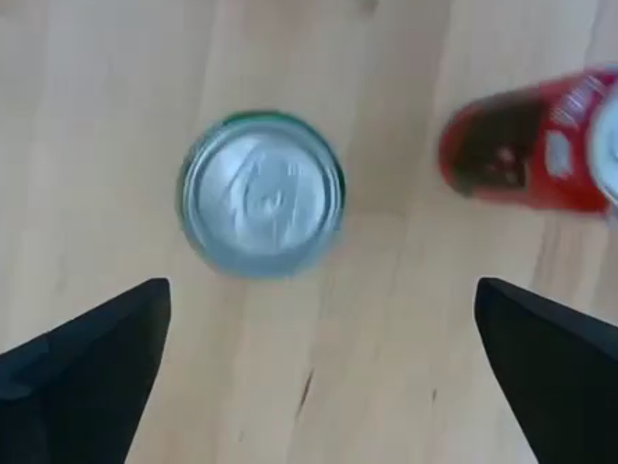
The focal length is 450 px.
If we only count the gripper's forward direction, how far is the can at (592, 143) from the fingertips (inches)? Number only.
2.7

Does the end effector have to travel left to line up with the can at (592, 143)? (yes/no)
no

